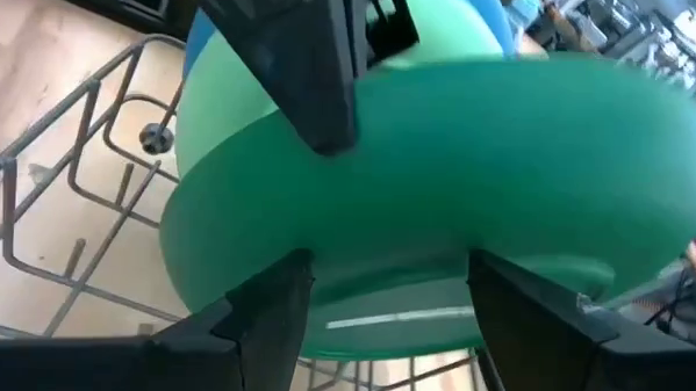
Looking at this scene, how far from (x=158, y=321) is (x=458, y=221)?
0.245 meters

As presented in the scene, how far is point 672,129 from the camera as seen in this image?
0.100 metres

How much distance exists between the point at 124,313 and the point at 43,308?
4.5cm

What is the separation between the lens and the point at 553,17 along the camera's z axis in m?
2.825

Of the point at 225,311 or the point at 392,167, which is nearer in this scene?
the point at 225,311

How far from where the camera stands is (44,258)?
0.253 meters

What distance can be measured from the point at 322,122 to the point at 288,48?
0.020m

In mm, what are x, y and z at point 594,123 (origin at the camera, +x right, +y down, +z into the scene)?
(65, -19, 98)

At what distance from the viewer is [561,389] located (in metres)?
0.065

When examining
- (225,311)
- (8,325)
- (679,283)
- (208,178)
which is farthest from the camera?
(679,283)

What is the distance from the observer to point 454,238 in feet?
0.373

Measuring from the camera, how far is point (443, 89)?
0.307 ft

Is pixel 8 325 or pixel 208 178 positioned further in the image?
pixel 8 325

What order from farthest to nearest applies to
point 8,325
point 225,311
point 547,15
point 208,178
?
point 547,15, point 8,325, point 208,178, point 225,311

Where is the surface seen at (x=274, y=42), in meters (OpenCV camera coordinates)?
(-0.018, -0.038, 0.093)

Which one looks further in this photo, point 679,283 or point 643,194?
point 679,283

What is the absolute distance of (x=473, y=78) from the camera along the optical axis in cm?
9.3

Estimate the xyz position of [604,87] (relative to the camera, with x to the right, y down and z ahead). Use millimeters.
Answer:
(66, -28, 95)

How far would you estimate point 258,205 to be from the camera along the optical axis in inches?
4.37

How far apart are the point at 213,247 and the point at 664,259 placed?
0.150m

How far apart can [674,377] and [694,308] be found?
98.00 inches

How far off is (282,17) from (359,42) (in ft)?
0.089

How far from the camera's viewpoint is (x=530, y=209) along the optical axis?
4.24 inches
